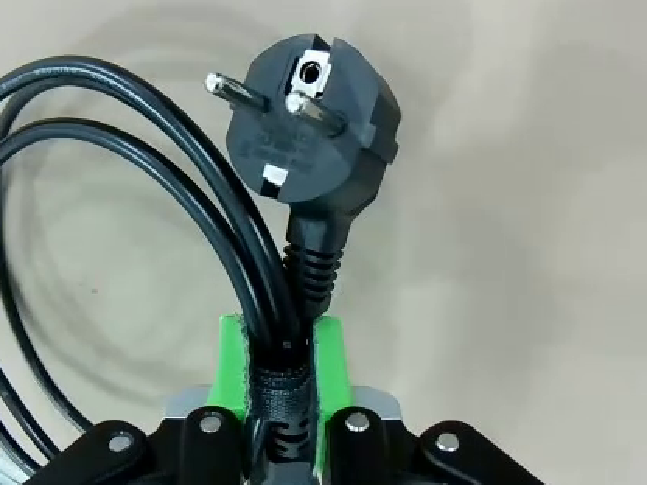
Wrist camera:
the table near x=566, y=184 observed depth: 163 mm
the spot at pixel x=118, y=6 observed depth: 178 mm
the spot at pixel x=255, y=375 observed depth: 142 mm
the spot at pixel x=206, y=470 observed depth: 92 mm
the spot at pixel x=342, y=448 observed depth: 100 mm
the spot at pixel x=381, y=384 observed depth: 198 mm
